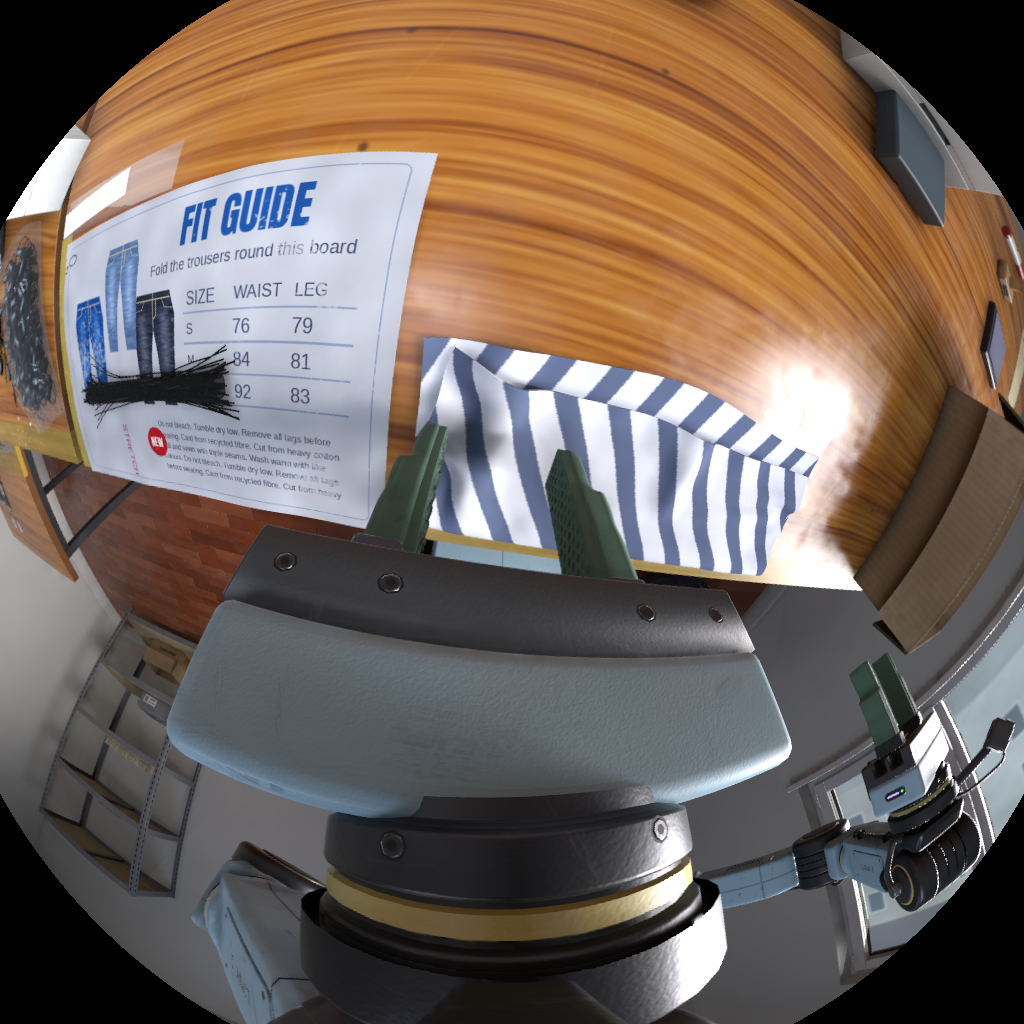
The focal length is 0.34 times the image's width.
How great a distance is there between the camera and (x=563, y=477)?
134mm

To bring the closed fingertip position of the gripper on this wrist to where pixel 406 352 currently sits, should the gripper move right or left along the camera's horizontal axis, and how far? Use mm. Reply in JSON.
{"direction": "left", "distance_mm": 41}

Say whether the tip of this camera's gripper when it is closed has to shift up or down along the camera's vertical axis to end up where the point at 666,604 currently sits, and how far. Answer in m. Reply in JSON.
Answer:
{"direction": "down", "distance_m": 0.044}

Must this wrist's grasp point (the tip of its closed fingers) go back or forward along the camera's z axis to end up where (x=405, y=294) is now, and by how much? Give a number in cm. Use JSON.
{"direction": "back", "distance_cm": 2.5}

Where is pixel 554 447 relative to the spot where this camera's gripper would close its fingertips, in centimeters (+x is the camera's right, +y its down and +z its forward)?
(2.6, -0.7, 1.7)

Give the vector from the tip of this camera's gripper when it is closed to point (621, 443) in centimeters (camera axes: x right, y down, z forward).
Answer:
(6.1, -1.1, 1.8)

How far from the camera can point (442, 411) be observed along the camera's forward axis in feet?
0.500

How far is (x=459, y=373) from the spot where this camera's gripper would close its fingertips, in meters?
0.040

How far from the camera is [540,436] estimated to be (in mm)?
165

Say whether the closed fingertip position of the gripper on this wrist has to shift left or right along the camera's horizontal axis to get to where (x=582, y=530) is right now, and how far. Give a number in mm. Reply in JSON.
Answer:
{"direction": "right", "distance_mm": 27}

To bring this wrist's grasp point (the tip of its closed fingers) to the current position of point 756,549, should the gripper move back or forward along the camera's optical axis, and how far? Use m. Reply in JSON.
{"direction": "forward", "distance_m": 0.066}

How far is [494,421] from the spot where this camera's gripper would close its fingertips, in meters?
0.016

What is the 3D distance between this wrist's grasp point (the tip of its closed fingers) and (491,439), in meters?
0.011

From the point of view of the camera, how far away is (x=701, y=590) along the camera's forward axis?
7.7 cm

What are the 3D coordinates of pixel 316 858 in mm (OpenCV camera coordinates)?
(-1113, 1973, 1071)

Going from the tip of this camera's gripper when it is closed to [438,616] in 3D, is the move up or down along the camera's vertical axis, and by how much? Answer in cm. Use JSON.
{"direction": "down", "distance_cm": 4.1}

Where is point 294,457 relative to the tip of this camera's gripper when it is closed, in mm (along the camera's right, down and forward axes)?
(-111, -5, 13)

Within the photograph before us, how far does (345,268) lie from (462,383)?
7.6 centimetres

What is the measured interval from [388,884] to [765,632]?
1.978 metres

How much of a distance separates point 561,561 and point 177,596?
233.0 centimetres
